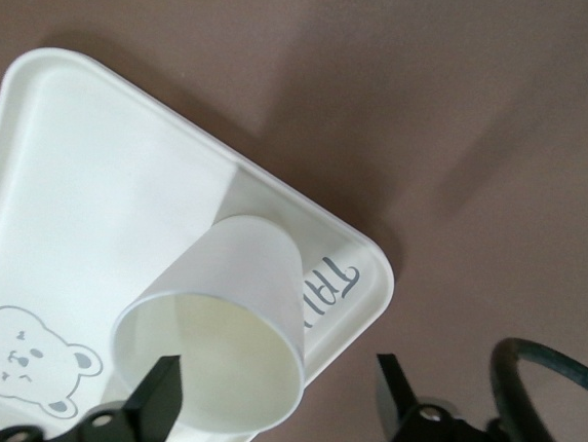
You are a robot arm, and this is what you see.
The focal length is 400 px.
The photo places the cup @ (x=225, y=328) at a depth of 19.7 cm.
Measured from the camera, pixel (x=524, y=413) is 12.7 cm away.
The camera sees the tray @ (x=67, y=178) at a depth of 21.9 cm.
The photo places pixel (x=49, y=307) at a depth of 26.7 cm.
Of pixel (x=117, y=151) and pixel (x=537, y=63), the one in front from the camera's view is pixel (x=537, y=63).
